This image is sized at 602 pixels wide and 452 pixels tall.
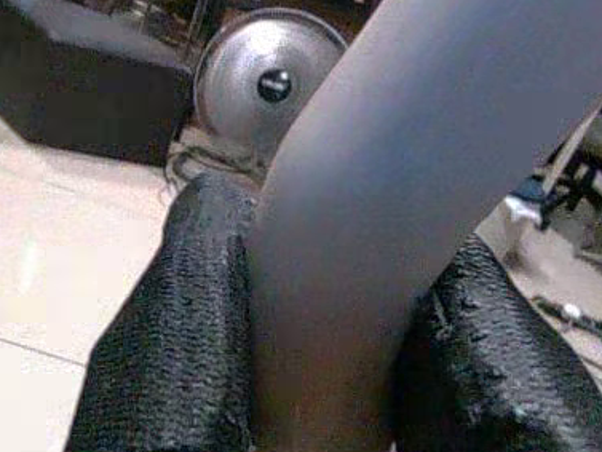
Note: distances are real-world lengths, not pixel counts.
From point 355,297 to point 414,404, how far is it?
0.01 m

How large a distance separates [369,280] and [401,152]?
0.043 feet

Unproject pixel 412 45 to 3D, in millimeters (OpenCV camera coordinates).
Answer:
(11, -18, 64)

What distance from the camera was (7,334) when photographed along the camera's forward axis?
0.99 m

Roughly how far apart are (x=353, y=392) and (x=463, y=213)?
2.3 centimetres

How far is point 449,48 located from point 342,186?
0.02 metres

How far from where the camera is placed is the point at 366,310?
68 mm

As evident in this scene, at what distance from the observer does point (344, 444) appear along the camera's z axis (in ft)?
0.26

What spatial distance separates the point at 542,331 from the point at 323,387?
0.078 ft

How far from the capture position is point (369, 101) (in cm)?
6.7

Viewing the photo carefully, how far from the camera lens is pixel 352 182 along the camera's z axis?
66 mm

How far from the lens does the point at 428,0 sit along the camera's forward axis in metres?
0.06

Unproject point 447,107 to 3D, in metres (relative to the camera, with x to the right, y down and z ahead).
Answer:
(0.014, -0.011, 0.062)

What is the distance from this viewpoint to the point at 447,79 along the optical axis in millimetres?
62

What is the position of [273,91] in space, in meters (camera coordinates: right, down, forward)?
(-0.067, -0.325, 1.558)

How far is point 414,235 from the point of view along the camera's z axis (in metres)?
0.07

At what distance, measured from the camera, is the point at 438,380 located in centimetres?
6.3
